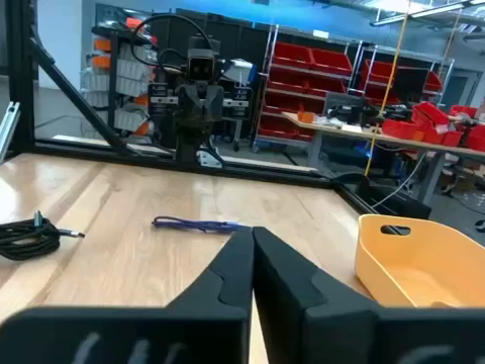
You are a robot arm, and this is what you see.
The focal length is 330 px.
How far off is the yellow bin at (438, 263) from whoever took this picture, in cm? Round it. about 47 cm
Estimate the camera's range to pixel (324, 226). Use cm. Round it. about 59 cm
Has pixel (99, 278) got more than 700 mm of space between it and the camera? nope
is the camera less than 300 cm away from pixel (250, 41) nope
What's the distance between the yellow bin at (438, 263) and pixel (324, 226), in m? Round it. about 0.18 m
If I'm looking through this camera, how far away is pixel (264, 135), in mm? about 4750 mm
